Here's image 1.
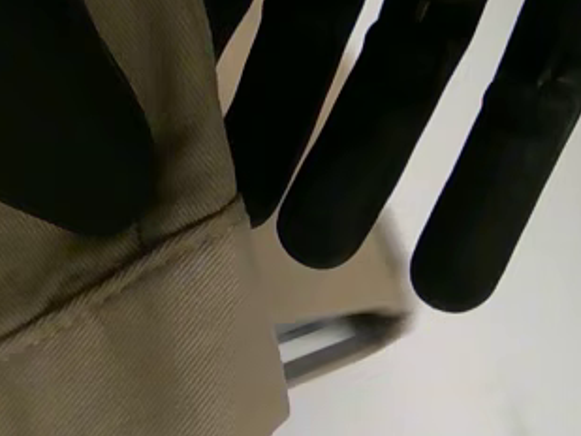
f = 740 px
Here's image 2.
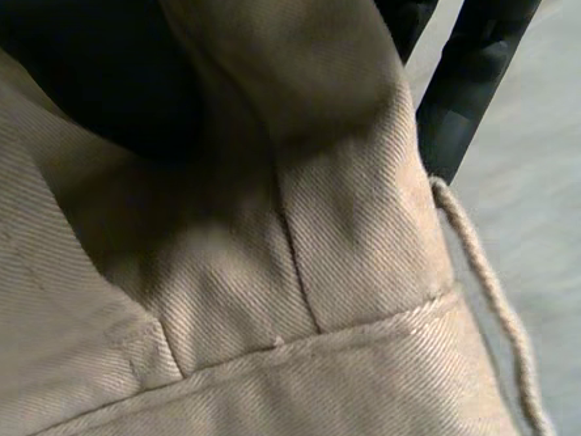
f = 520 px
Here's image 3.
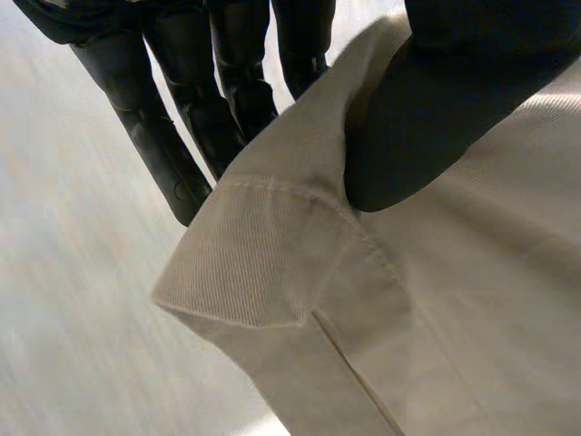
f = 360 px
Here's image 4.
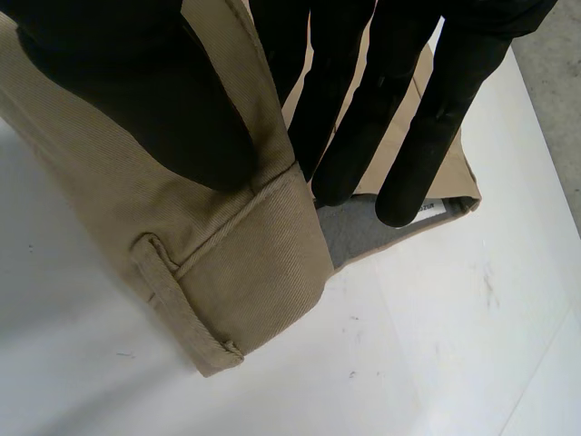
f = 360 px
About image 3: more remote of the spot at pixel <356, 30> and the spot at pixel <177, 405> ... The spot at pixel <356, 30>
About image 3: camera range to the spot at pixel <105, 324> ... 59.0 cm
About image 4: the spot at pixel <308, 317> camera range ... 21.1 cm
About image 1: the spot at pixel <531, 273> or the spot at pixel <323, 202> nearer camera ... The spot at pixel <323, 202>
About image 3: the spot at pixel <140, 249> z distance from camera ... 61.9 cm
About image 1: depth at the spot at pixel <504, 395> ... 37.8 cm
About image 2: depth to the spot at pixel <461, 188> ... 64.2 cm
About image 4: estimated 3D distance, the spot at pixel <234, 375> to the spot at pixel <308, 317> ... 5.5 cm
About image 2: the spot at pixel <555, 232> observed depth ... 62.0 cm
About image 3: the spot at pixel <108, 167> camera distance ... 61.7 cm
